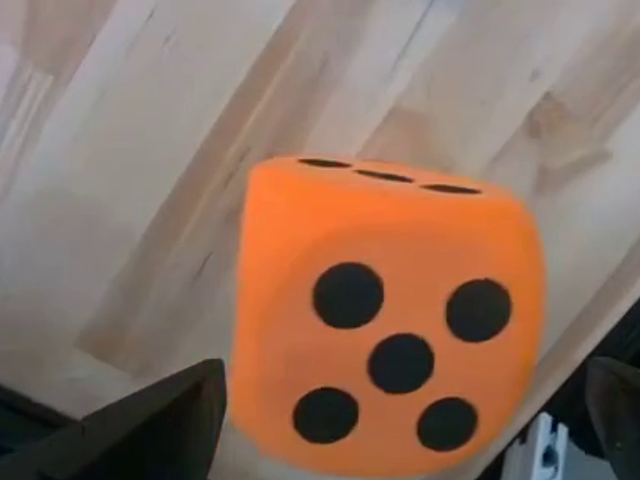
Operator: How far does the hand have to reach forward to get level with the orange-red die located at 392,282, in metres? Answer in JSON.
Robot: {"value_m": 0.015}
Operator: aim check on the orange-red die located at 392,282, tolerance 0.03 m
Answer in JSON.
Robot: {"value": true}
